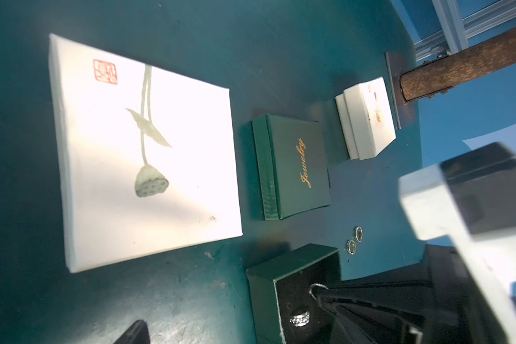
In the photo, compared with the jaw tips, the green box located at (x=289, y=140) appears higher.
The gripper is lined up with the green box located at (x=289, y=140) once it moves 1.6 inches to the right and 1.3 inches up.
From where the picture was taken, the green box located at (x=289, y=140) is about 7.9 inches away.
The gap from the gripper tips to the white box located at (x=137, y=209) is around 2.5 inches.
